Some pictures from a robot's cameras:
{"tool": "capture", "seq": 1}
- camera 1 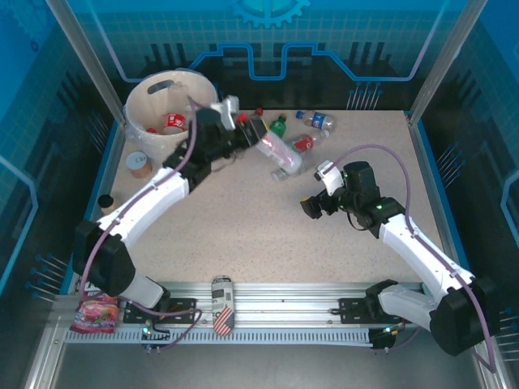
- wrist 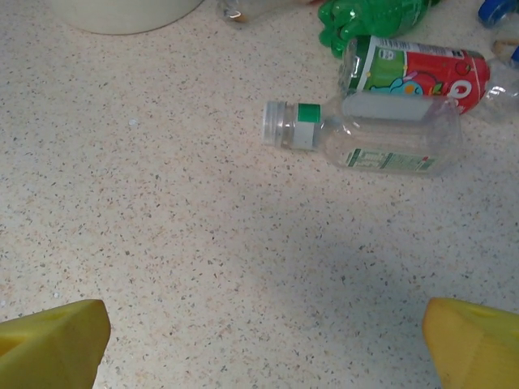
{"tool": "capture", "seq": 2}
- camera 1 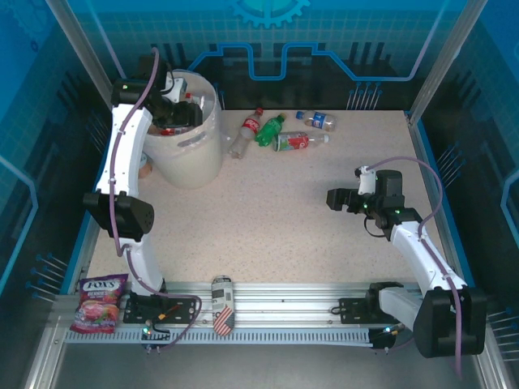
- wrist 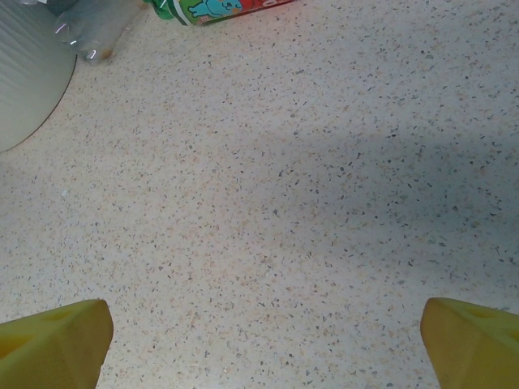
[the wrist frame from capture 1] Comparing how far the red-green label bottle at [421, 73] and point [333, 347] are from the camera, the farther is the red-green label bottle at [421, 73].
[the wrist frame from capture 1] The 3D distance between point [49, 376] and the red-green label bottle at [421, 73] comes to 31.6 cm.
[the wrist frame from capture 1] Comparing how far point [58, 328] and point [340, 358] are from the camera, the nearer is point [58, 328].
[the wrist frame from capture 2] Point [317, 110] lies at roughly 25.9 cm from the camera.
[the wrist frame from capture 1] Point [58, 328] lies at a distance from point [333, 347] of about 21.1 cm.
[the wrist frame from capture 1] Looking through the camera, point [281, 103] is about 27.4 cm away.
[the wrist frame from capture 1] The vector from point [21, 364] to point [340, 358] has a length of 22.1 cm.
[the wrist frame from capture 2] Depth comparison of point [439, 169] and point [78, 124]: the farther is point [78, 124].
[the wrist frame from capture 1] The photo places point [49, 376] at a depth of 6.9 cm.
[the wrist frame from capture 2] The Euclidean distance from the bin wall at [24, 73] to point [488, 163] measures 47.1 cm.
